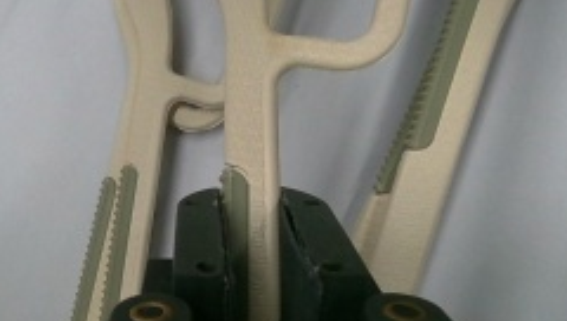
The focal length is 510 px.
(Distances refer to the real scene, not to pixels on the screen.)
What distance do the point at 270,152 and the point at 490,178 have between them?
6.9cm

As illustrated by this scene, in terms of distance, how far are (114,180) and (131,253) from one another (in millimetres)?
23

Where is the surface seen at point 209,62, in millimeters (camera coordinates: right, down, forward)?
(-23, -30, 157)

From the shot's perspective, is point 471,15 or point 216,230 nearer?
point 216,230

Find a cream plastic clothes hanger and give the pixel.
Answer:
[251,97]

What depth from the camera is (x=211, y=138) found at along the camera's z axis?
0.15 meters

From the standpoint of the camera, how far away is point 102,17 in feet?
0.55

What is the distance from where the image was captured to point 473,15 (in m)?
0.14

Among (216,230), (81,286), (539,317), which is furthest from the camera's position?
(81,286)

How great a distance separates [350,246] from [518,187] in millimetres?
70

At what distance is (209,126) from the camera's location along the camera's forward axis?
151 millimetres

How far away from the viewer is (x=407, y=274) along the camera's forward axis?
129 millimetres

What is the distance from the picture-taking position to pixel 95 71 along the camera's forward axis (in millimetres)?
165

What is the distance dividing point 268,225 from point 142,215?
7.1 centimetres

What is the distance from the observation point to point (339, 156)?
144mm

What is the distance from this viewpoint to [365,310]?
0.07 m

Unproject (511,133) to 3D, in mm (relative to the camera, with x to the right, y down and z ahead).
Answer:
(54, -6, 137)

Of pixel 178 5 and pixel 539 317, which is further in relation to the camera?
pixel 178 5
